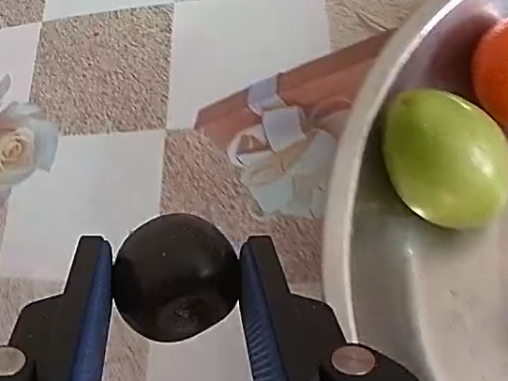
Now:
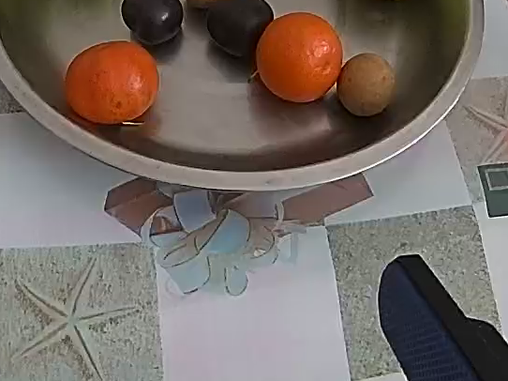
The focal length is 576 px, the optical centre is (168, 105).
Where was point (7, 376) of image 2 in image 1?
out of view
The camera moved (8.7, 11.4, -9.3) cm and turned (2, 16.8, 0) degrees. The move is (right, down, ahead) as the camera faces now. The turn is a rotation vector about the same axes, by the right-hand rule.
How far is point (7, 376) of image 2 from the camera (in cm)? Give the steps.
In image 1: out of view, so can't triangulate
Depth by eye ~ 18.8 cm
